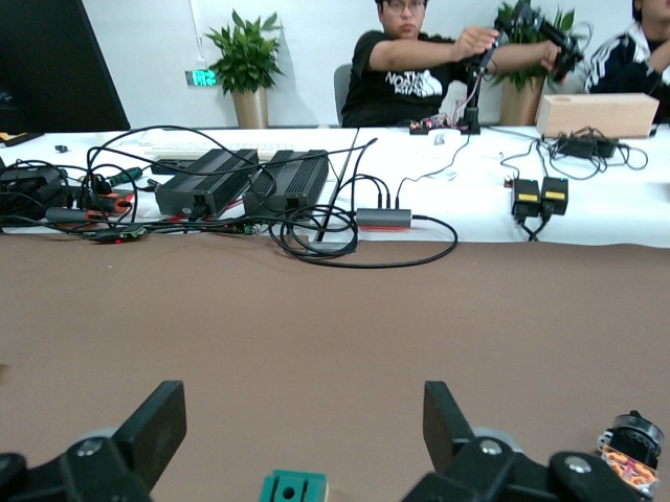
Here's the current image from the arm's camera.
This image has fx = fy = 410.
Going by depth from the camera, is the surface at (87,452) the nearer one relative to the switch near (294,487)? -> Yes
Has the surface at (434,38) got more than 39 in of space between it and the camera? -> Yes
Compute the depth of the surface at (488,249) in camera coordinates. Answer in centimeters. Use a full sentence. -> The camera is separated from the surface at (488,249) by 62.2 cm.
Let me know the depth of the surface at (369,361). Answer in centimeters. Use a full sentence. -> The surface at (369,361) has a depth from the camera of 44.8 cm.
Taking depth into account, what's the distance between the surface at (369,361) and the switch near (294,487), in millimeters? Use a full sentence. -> A string stretched from the surface at (369,361) to the switch near (294,487) would measure 180 mm.
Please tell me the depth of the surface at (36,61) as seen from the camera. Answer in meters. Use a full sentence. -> From the lens, the surface at (36,61) is about 0.724 m away.
